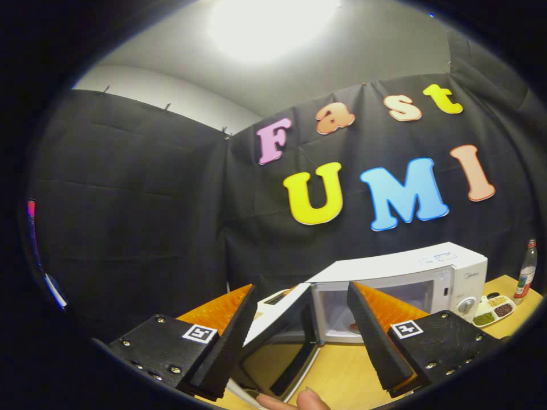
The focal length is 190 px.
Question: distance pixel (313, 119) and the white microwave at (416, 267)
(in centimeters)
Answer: 106.4 cm

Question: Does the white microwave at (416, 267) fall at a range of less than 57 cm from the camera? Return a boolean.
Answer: True

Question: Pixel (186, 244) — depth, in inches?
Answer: 37.6 in

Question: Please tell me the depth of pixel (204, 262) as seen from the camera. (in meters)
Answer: 0.994 m

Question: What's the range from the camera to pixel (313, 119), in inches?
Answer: 40.4 in

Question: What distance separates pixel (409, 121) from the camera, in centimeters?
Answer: 66.8 cm

